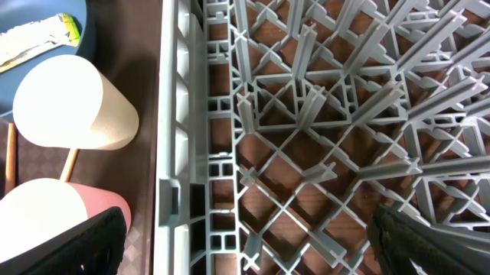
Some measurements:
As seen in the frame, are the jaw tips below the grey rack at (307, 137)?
Yes.
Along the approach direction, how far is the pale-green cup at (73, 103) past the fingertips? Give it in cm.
11 cm more.
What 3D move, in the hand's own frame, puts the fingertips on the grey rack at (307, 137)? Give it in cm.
Go 7 cm right, 4 cm down and 16 cm forward.
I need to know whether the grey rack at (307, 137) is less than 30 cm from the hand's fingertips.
yes
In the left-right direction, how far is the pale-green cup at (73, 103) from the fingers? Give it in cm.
Looks like 13 cm left.
